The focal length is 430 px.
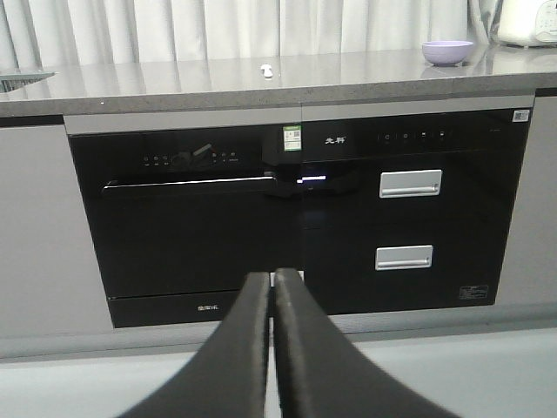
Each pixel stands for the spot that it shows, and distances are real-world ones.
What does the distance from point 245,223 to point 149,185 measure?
27.7 centimetres

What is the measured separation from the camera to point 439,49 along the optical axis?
115.8 centimetres

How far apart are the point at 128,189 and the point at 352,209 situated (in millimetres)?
603

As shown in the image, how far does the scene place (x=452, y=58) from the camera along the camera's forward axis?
45.92 inches

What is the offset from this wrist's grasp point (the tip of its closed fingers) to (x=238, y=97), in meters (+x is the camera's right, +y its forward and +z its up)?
(-0.075, 0.927, 0.257)

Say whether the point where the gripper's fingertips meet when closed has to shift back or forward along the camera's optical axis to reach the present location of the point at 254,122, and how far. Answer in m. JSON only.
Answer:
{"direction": "forward", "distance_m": 0.964}

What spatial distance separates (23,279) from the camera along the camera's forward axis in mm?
1230

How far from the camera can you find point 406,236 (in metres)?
1.242

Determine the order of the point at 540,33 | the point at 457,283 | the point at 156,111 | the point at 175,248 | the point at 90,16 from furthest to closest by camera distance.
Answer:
1. the point at 90,16
2. the point at 540,33
3. the point at 457,283
4. the point at 175,248
5. the point at 156,111

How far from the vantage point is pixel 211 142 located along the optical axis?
1101 mm

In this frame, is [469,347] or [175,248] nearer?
[175,248]

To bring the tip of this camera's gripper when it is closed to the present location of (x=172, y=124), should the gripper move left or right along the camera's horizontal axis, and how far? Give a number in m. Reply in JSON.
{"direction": "left", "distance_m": 0.240}

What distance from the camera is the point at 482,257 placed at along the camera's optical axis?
1281 mm

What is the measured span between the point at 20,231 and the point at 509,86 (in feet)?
4.273

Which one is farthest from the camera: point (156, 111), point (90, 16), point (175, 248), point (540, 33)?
point (90, 16)

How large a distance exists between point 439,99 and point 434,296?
2.016 ft

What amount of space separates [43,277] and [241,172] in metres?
0.642

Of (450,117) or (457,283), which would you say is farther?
(457,283)

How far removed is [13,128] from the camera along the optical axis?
1.054 meters

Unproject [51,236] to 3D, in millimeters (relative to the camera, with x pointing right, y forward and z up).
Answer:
(-587, 1177, -123)

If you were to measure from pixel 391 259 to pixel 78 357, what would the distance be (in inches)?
39.88

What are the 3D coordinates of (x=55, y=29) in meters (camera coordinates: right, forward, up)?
(-0.787, 1.603, 0.596)

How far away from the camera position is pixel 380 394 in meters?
0.064

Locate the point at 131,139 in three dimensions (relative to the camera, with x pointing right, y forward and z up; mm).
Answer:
(-344, 1086, 128)

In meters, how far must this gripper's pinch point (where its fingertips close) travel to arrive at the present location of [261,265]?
1.151

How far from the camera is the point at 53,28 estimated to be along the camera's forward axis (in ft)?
5.244

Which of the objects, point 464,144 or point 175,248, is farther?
point 175,248
